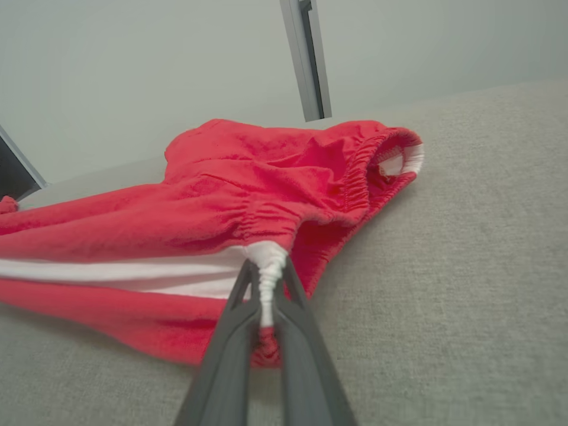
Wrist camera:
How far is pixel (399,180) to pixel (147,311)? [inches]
6.8 inches

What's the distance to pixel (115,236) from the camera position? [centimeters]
15.1 centimeters

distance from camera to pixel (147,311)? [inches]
5.3 inches

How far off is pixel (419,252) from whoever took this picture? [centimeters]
17.0 centimeters

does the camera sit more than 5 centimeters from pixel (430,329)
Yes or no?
Yes

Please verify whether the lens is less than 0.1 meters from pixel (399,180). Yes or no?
No

